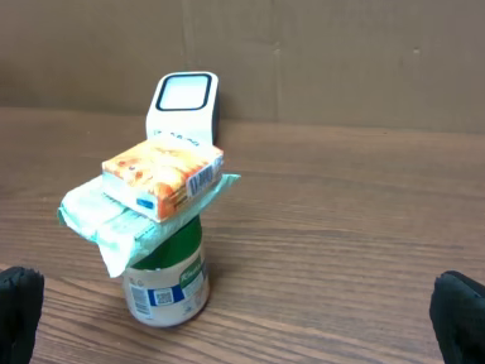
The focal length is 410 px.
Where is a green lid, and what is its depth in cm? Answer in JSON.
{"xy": [181, 244], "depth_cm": 28.9}
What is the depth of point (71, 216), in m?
0.264
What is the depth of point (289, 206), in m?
0.444
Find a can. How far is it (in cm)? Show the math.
Pixel: (167, 288)
Edge pixels: (132, 314), (204, 259)
Size in the image = √((204 − 132)² + (314 − 259)²) = 91 px
Physical size ≈ 6.9 cm
Distance = focal length × physical size / size in the image = 410 × 6.9 / 91 = 31.1 cm
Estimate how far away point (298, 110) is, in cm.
63.9
